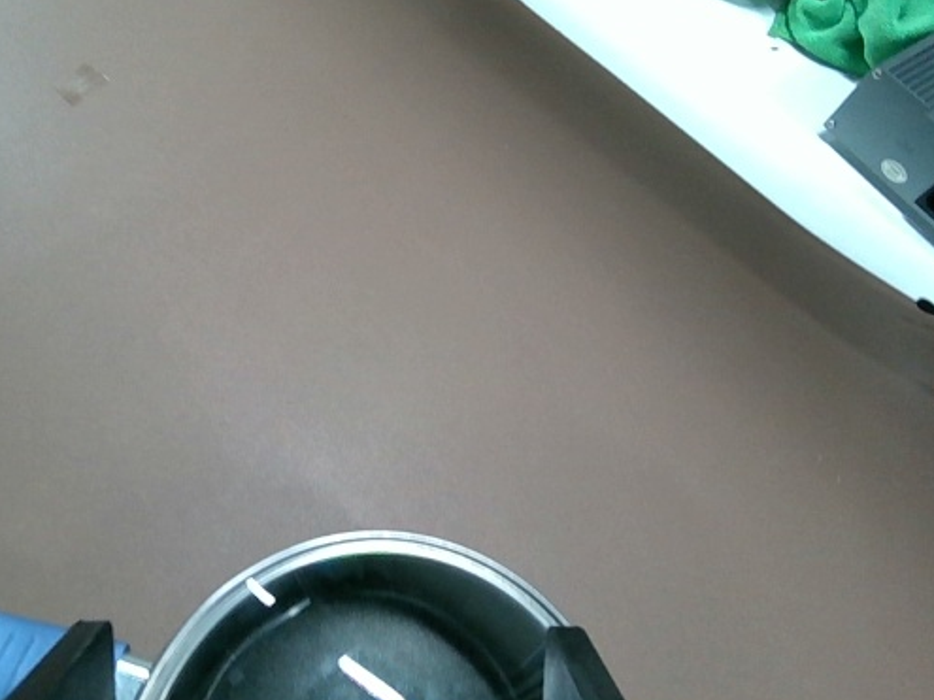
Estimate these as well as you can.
To center the gripper on the lid at 404,627, go left or right? Reply in plain English. Right, judging by the image.
